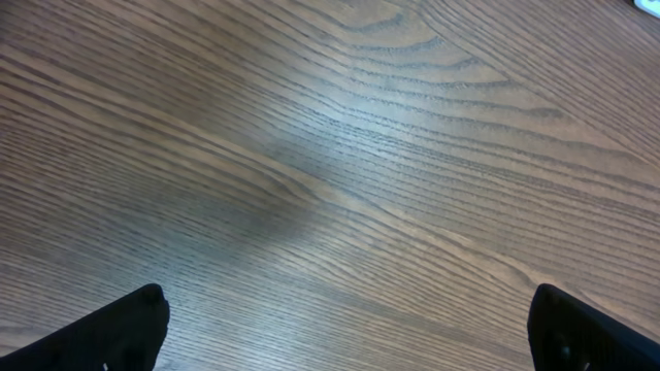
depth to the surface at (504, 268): 27.3 centimetres.
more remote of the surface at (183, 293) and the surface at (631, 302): The surface at (631, 302).
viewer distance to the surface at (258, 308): 24.1 centimetres.
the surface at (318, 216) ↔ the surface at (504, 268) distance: 16.3 centimetres.
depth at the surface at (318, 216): 23.5 centimetres.
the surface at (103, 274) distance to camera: 21.7 centimetres.
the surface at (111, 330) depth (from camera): 7.3 centimetres.
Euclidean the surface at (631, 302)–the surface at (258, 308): 33.7 centimetres.
